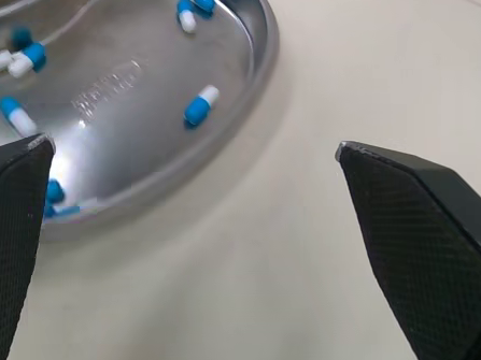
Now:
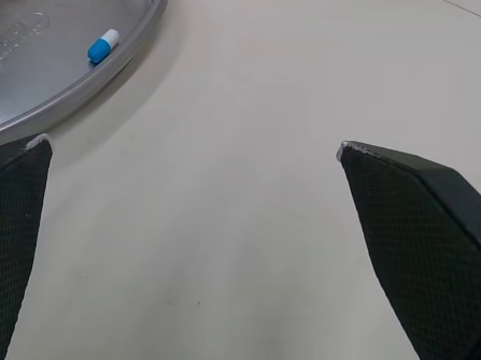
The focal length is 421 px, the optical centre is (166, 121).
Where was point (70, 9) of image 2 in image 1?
[164, 58]
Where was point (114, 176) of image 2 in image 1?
[214, 267]
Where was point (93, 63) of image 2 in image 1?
[189, 124]
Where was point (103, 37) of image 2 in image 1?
[202, 94]
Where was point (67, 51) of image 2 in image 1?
[161, 107]
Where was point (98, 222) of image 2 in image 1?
[196, 326]
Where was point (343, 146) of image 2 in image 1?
on the gripper
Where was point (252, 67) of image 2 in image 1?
[370, 138]
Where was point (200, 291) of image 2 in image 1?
out of view
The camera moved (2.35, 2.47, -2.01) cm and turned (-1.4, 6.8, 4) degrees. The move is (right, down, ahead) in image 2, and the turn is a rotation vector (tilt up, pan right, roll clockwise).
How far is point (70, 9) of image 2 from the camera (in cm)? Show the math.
Same point in image 1: (164, 58)
Lens distortion: small
Without the rotation = (164, 58) rotated by (1.4, -6.8, -4) degrees = (109, 49)
Disparity in y = 49 - 9 = 40 px
Pixels from centre = 49 - 121 = -72 px
Depth = (focal length * move down - pixels from centre * move ahead) / disparity = (421 * 2.47 - (-72) * (-2.01)) / 40 = (1039.87 - 144.72) / 40 = 895.15 / 40 = 22.4 cm
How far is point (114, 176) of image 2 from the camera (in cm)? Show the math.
Same point in image 1: (214, 267)
Lens distortion: small
Without the rotation = (214, 267) rotated by (1.4, -6.8, -4) degrees = (173, 253)
Disparity in y = 253 - 176 = 77 px
Pixels from centre = 253 - 121 = 132 px
Depth = (focal length * move down - pixels from centre * move ahead) / disparity = (421 * 2.47 - 132 * (-2.01)) / 77 = (1039.87 - (-265.32)) / 77 = 1305.19 / 77 = 17.0 cm
